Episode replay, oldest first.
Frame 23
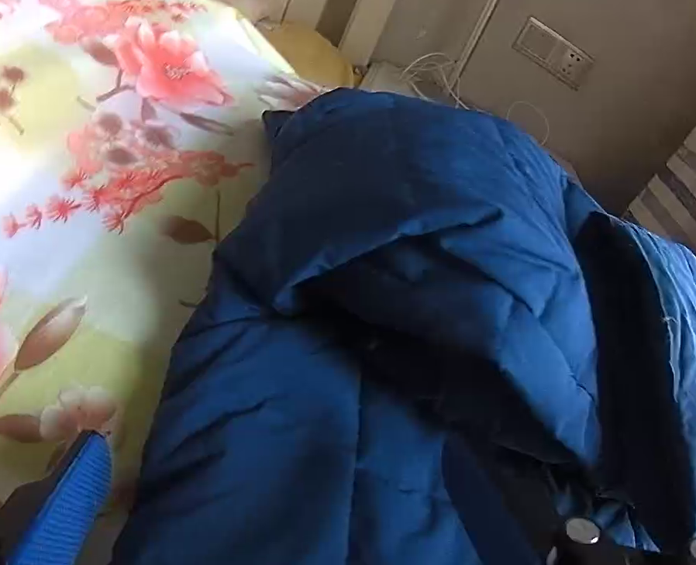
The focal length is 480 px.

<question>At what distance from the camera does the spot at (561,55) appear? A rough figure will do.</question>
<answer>about 880 millimeters</answer>
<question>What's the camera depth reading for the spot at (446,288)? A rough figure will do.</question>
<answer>about 130 millimeters</answer>
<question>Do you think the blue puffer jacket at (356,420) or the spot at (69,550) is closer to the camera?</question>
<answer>the spot at (69,550)</answer>
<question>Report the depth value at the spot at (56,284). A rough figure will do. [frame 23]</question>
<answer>about 145 millimeters</answer>
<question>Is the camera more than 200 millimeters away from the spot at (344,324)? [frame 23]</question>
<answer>nope</answer>
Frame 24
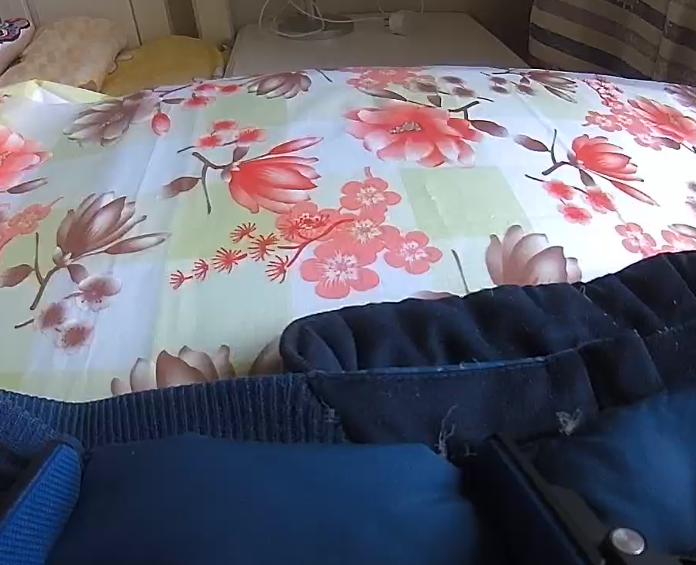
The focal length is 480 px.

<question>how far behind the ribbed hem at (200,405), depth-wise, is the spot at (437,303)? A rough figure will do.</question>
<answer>about 40 millimeters</answer>
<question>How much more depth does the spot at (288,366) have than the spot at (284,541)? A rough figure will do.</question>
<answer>about 46 millimeters</answer>
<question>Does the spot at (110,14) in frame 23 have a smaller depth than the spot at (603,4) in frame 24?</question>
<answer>yep</answer>
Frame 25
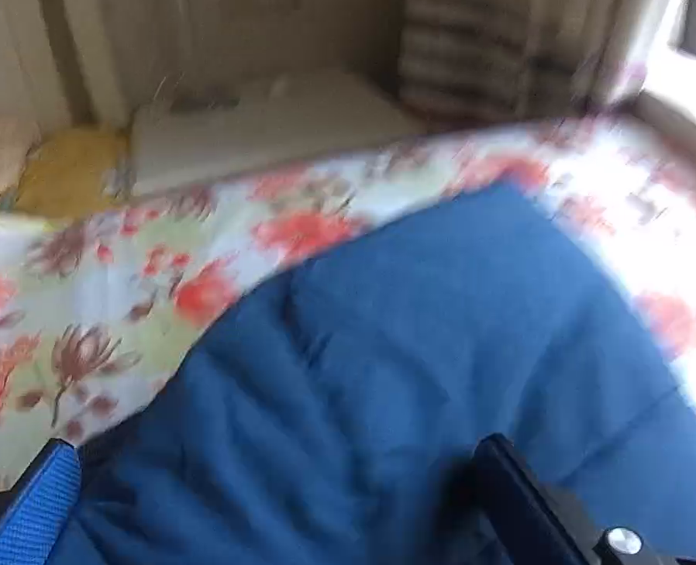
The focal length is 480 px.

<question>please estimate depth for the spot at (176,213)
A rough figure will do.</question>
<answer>about 399 millimeters</answer>
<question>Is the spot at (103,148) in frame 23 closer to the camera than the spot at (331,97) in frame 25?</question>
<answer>yep</answer>
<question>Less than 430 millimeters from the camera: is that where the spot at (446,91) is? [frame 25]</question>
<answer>nope</answer>
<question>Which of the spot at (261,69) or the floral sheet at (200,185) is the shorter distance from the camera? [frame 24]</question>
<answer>the floral sheet at (200,185)</answer>
